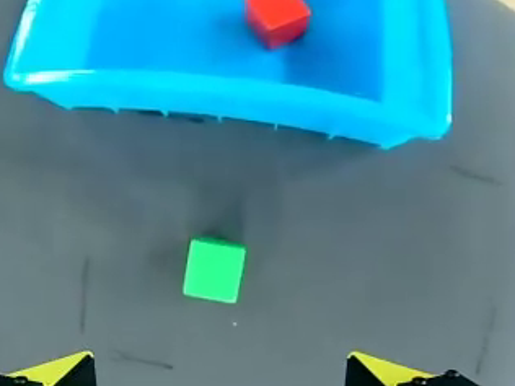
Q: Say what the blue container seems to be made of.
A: It seems to be made of shiny plastic.
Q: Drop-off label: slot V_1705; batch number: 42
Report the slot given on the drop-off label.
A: V_1705
Q: How far is the red cube at column 279, row 15 from where the picture was taken (cm)? A rough figure will do.
A: Roughly 17 cm.
Q: Would you mind estimating how wide the green cube at column 214, row 269 is (cm)? A rough figure will do.
A: 3 cm, roughly.
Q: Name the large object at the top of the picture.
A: A blue plastic tray
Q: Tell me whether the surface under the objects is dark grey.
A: Yes, it is dark grey.
